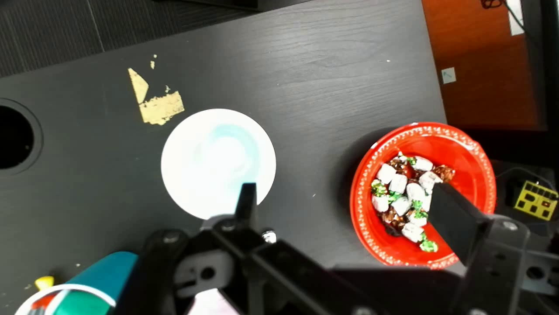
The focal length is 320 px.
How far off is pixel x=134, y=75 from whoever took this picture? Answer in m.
about 0.372 meters
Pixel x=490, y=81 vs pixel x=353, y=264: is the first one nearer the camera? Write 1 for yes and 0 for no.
0
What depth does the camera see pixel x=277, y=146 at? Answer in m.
about 0.399 meters
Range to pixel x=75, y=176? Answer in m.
about 0.377 meters
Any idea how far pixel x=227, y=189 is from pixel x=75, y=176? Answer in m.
about 0.220 meters
